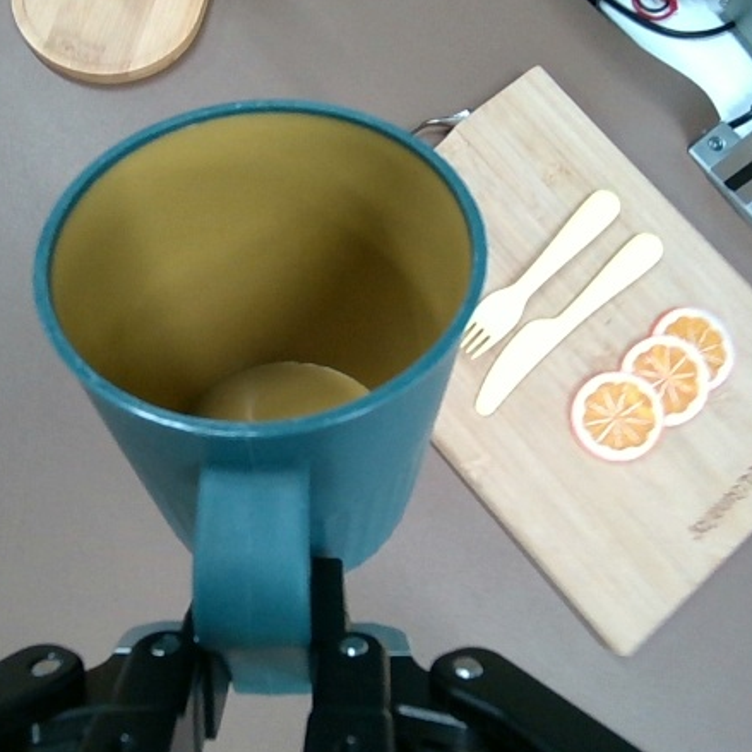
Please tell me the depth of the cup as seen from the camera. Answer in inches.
6.7 inches

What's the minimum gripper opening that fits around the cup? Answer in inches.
2.7 inches

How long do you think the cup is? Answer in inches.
4.0 inches

